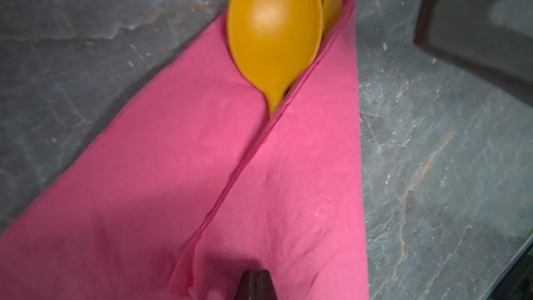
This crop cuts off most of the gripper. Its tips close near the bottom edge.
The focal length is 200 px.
How big a vertical shift, in the tool frame, aims the gripper at the napkin at [152, 183]? Round it.
Up 2 inches
What is the separation between the fingertips and the orange spoon at [274, 45]? Round it.
4 inches
Determine if the napkin at [152, 183] is positioned left of the end effector. True or false?
True
